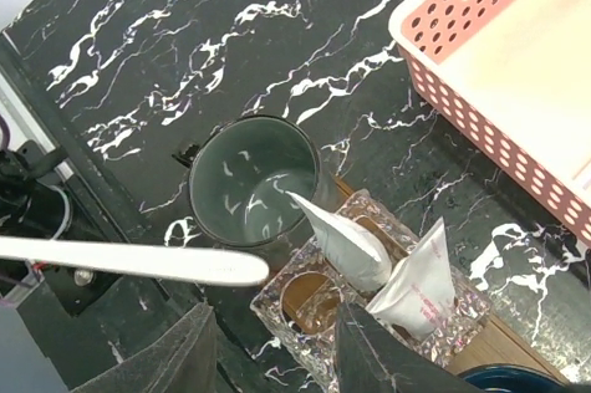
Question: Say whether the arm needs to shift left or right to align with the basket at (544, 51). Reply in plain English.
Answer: Looks like right.

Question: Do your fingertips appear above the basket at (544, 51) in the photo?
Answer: No.

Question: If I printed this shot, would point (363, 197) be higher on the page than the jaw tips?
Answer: Yes.

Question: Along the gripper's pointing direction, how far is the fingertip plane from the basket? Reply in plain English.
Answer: Roughly 29.7 cm.

